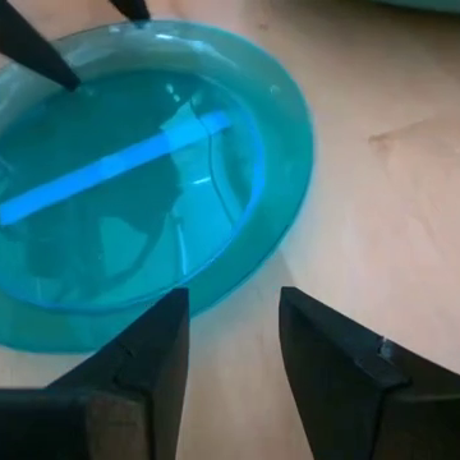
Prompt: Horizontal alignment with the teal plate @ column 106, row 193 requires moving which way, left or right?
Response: left

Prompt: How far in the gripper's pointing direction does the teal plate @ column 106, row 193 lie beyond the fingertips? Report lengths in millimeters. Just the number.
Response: 56

